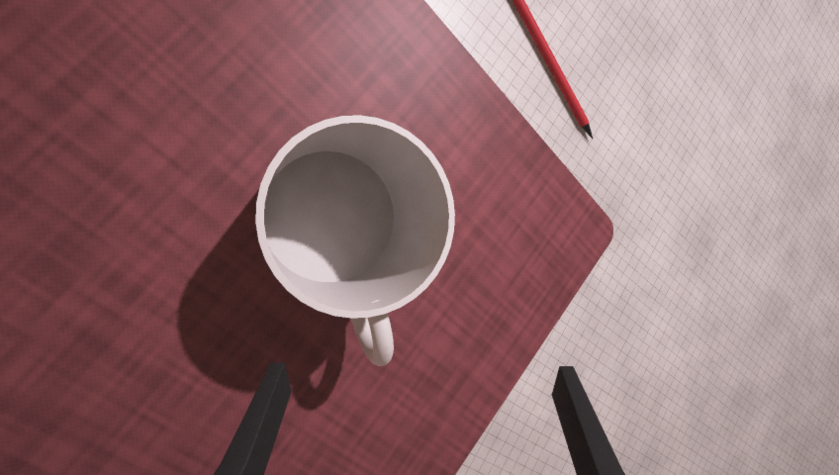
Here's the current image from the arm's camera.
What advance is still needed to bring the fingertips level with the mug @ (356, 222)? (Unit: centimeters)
Around 14.6 centimeters.
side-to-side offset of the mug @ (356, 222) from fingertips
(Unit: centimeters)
Left 4.2 centimeters.
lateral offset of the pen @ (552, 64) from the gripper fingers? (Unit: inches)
Right 3.8 inches.
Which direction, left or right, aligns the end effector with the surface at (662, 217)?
Right.
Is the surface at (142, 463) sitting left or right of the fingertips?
Left.
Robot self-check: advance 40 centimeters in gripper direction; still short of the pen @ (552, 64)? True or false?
False.
